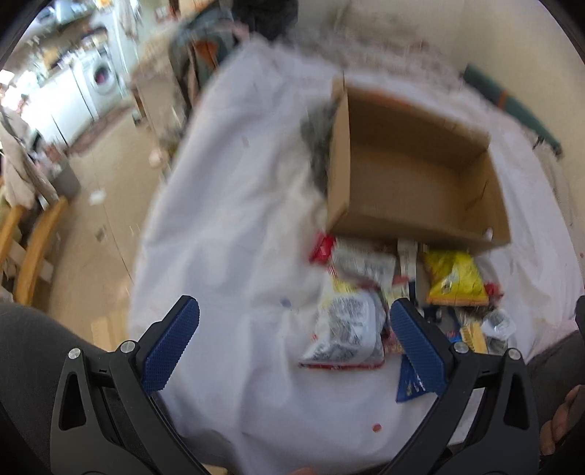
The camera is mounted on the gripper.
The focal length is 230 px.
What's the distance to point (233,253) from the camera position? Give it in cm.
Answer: ~27.3 centimeters
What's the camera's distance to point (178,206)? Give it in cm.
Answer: ~30.2 centimeters
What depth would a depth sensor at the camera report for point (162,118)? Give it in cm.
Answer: ~59.2 centimeters
